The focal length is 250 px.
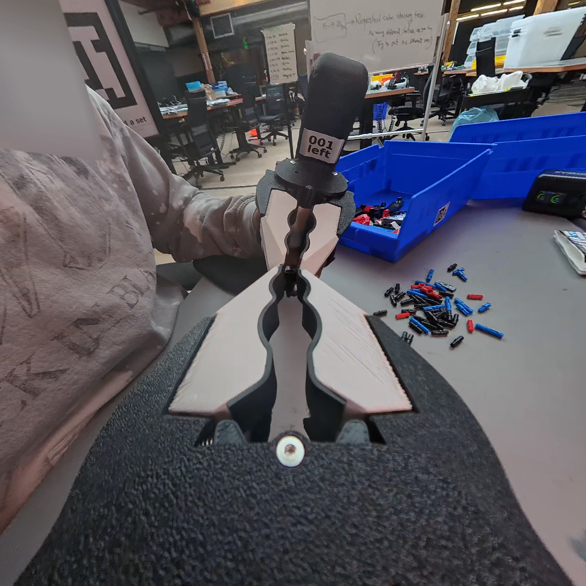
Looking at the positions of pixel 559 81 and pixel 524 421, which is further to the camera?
pixel 559 81

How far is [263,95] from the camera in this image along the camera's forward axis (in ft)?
15.24

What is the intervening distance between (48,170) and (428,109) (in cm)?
252.6

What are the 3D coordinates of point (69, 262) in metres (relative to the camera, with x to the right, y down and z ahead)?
(-0.203, -0.028, 0.223)

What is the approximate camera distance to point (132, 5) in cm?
469.0

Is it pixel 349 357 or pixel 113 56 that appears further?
pixel 113 56

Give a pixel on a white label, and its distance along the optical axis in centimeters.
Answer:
(320, 146), 23.6 centimeters

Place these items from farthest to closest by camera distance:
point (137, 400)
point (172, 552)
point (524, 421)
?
point (524, 421)
point (137, 400)
point (172, 552)

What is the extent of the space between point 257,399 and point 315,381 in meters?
0.02

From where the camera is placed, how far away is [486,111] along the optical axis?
1878 mm

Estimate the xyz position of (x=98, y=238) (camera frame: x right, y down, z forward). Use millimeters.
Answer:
(-200, -56, 252)

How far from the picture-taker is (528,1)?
429.8cm

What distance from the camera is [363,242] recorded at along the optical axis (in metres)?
0.37

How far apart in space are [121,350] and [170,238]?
0.23 metres

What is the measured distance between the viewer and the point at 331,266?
0.38 metres

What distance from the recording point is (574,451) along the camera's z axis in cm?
17.3

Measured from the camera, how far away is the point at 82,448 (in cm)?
21.6

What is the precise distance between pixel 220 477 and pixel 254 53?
696.5 cm
